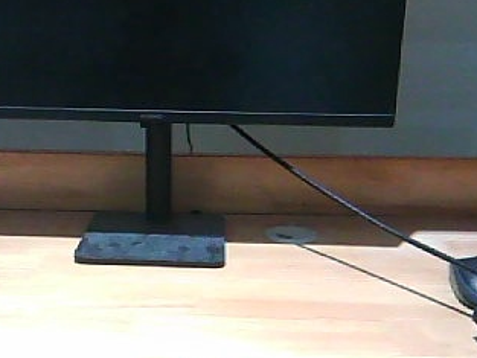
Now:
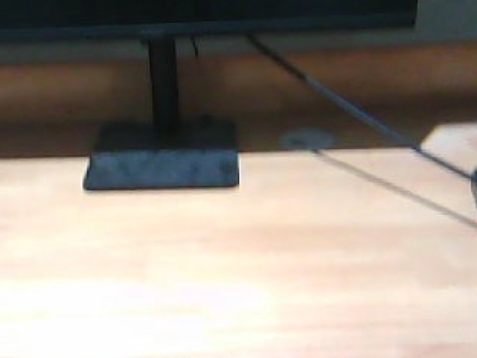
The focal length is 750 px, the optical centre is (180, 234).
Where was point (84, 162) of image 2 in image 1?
[76, 240]
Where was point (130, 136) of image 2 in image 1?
[122, 221]
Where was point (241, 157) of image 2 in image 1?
[228, 244]
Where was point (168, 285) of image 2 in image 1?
[151, 340]
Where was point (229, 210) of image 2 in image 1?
[214, 285]
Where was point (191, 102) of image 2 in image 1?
[182, 197]
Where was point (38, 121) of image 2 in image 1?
[35, 206]
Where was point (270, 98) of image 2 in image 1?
[258, 197]
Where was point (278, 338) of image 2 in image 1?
out of view
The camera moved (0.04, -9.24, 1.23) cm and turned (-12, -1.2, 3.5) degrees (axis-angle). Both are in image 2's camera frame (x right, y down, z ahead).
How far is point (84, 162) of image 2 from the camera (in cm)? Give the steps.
Match in image 1: (76, 240)
Lens distortion: small
With the camera's turn undone = (76, 240) rotated by (12, 1.2, -3.5) degrees = (86, 87)
Parallax in y = 87 - 162 = -75 px
Pixels from centre = 87 - 234 = -147 px
Depth = (focal length × move down - pixels from centre × move ahead) / parallax = (750 × (-9.24) - (-147) × 1.23) / (-75) = (-6930 - (-180.81)) / (-75) = -6749.19 / (-75) = 90.0 cm
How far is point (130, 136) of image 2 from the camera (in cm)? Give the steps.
Match in image 1: (122, 221)
Lens distortion: small
With the camera's turn undone = (122, 221) rotated by (12, 1.2, -3.5) degrees = (131, 64)
Parallax in y = 64 - 136 = -72 px
Pixels from centre = 64 - 234 = -170 px
Depth = (focal length × move down - pixels from centre × move ahead) / parallax = (750 × (-9.24) - (-170) × 1.23) / (-72) = (-6930 - (-209.1)) / (-72) = -6720.9 / (-72) = 93.3 cm
